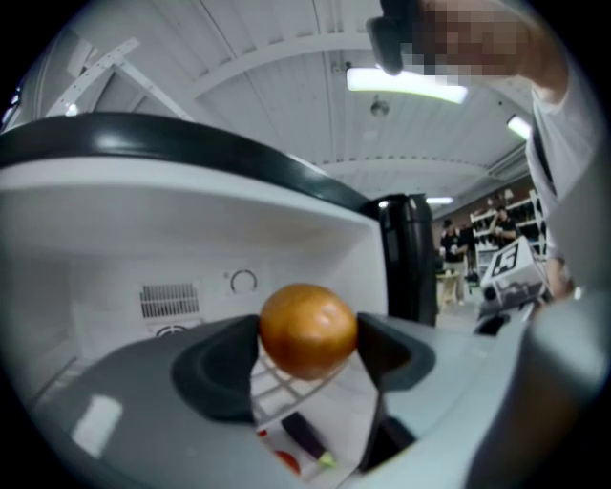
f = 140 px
The estimated depth of the spot at pixel (x=237, y=126) from the camera is 140.1 cm.
Taking the spot at pixel (x=279, y=206) as the reference, the spot at pixel (x=295, y=271) is farther away by 13.9 cm.
The orange at pixel (x=305, y=322) lies at roughly 7.0 cm from the camera.
The depth of the spot at pixel (x=412, y=211) is 11.4 cm.
From the camera's viewpoint, the farther of the spot at pixel (x=262, y=287) and the spot at pixel (x=344, y=326) is the spot at pixel (x=262, y=287).
The distance from the camera to the spot at pixel (x=353, y=177) is 278.6 cm.
Between the orange at pixel (x=305, y=322) and the spot at pixel (x=344, y=326), the distance is 2.3 cm.
